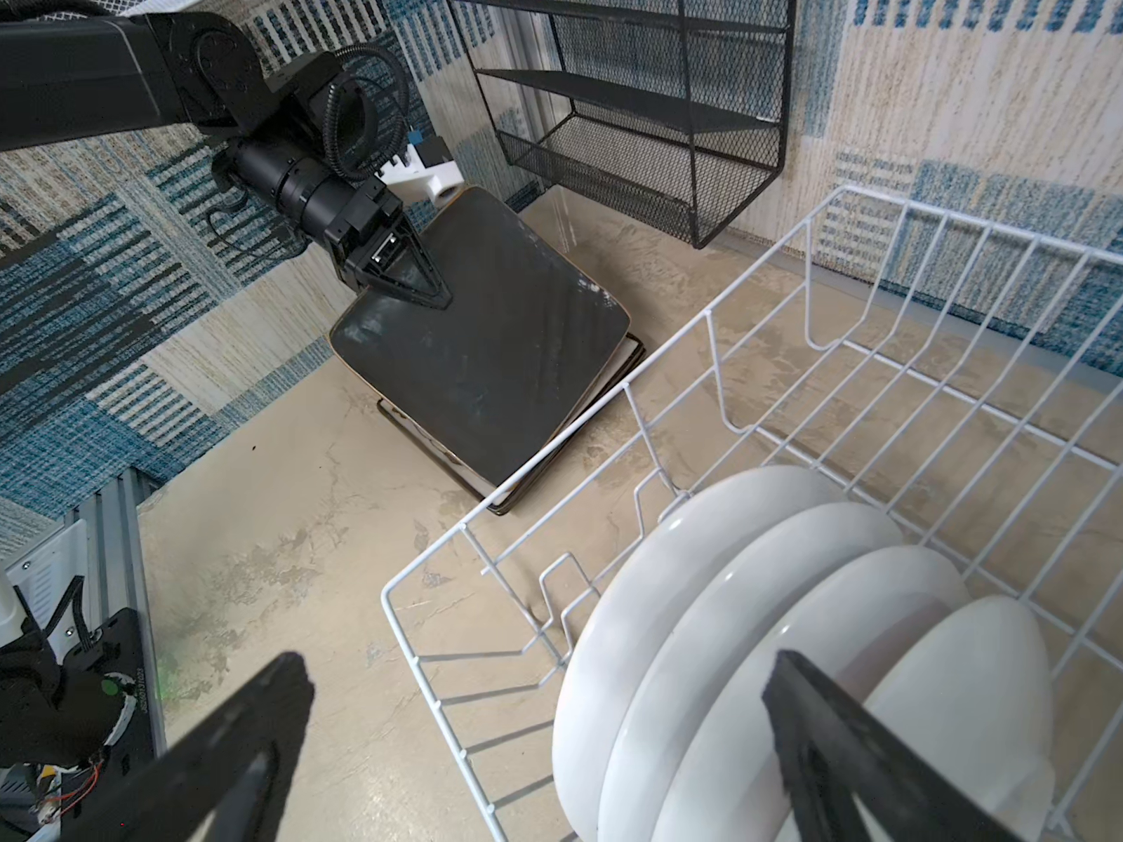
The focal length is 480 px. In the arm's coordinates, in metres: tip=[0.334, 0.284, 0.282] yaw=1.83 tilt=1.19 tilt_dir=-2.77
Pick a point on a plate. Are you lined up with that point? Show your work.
Plate: at (689, 548)
Where the gripper would land if lowered straight down: (610, 757)
Gap right in the picture ≈ 0.040 m
Gap up in the picture ≈ 0.059 m
Picture right, in the arm's axes = (cos(yaw), sin(yaw)) = (cos(1.83), sin(1.83)) = (-0.256, 0.967)
Picture up, in the arm's axes = (-sin(yaw), cos(yaw)) = (-0.967, -0.256)
Move = gap right × picture right + gap up × picture up = 0.040 × (-0.256, 0.967) + 0.059 × (-0.967, -0.256) = (-0.067, 0.024) m
Goal = tip + move = (0.334, 0.284) + (-0.067, 0.024) = (0.267, 0.308) m
Length of the move = √((-0.067)² + 0.024²) = 0.071 m
Lined up (within 0.02 m)? 0.071 ≥ 0.02, so no
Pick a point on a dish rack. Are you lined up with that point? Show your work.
Dish rack: at (806, 405)
Where the gripper would land if lowered straight down: (610, 757)
Gap right in the picture ≈ 0.173 m
Gap up in the picture ≈ 0.245 m
Picture right, in the arm's axes = (cos(yaw), sin(yaw)) = (cos(1.83), sin(1.83)) = (-0.256, 0.967)
Picture up, in the arm's axes = (-sin(yaw), cos(yaw)) = (-0.967, -0.256)
Move = gap right × picture right + gap up × picture up = 0.173 × (-0.256, 0.967) + 0.245 × (-0.967, -0.256) = (-0.281, 0.105) m
Goal = tip + move = (0.334, 0.284) + (-0.281, 0.105) = (0.053, 0.389) m
Length of the move = √((-0.281)² + 0.105²) = 0.300 m
Lined up (within 0.02 m)? 0.300 ≥ 0.02, so no
